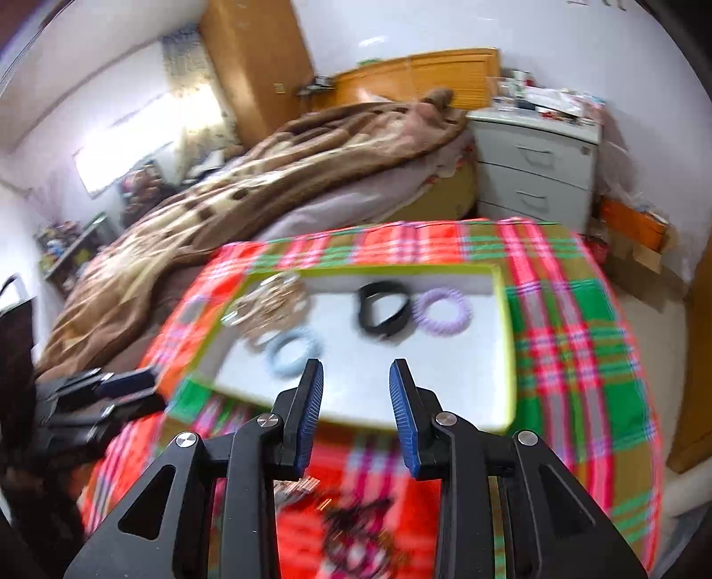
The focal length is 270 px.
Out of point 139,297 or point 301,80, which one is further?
point 301,80

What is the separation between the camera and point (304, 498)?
15.6 cm

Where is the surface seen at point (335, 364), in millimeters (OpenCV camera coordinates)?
(-16, 57, 234)

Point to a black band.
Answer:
(384, 312)

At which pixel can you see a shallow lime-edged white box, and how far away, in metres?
(508, 356), 0.163 metres

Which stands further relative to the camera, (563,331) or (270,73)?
(270,73)

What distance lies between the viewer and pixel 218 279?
1.272ft

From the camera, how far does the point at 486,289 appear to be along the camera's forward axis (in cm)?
24.0

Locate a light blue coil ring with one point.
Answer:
[292, 346]

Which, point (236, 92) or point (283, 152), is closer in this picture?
point (283, 152)

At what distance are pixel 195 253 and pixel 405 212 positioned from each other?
529 millimetres

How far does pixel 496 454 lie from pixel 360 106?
1.462 meters

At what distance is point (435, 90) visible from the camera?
723 mm

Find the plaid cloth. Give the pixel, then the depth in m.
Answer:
(579, 339), 0.178 m

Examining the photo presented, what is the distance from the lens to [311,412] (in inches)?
3.52

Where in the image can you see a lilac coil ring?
[442, 311]

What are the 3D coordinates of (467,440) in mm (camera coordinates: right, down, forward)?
(32, 40, 66)

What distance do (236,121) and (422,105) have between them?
1.985m

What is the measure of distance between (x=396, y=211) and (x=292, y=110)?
1.617 metres

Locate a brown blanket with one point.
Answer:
(267, 178)

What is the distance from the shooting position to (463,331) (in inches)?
8.82

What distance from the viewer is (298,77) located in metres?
1.527

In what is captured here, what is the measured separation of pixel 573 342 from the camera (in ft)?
0.588
